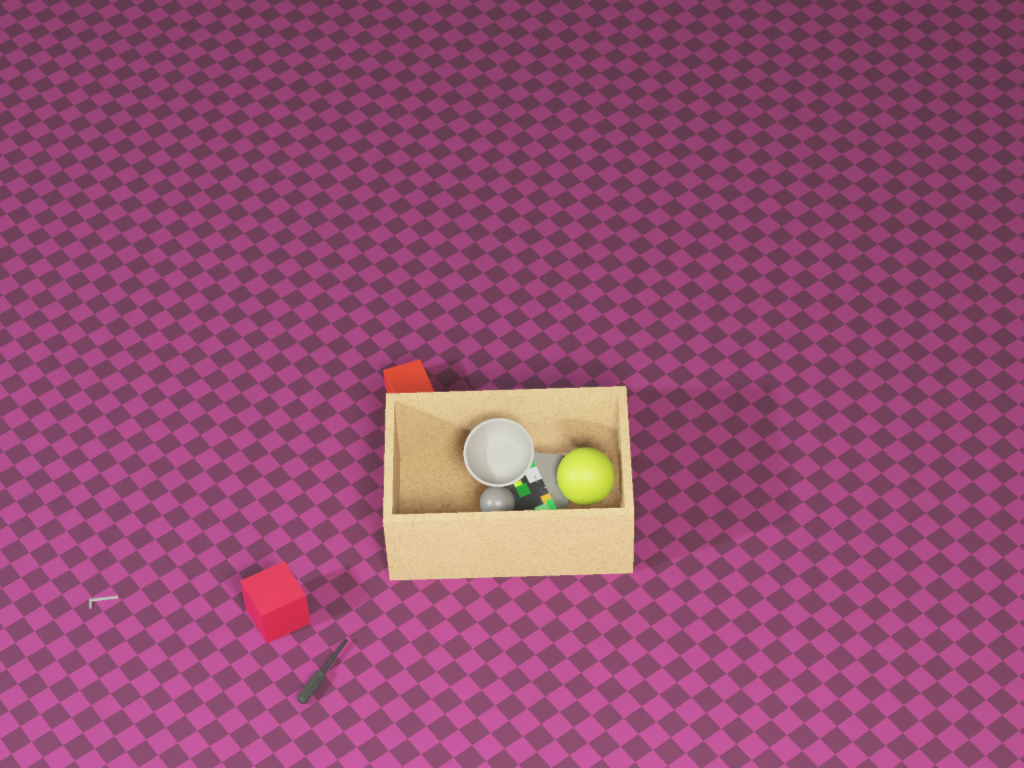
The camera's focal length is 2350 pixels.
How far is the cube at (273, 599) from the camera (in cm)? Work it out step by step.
Real size ≈ 8.0 cm
Endpoints: (261, 572), (289, 632)
Size in the image = sqrt((289 - 261)^2 + (632 - 572)^2) = 66 px
Depth = focal length * real size / size in the image = 2350 * 8.0 / 66 = 284.8 cm
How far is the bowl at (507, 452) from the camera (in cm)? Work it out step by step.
Real size ≈ 8.5 cm
Endpoints: (464, 452), (533, 452)
Size in the image = 533 - 464 = 69 px
Depth = focal length * real size / size in the image = 2350 * 8.5 / 69 = 289.5 cm
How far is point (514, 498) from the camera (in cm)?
289.7
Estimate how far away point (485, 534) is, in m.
2.826
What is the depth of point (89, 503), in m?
2.985
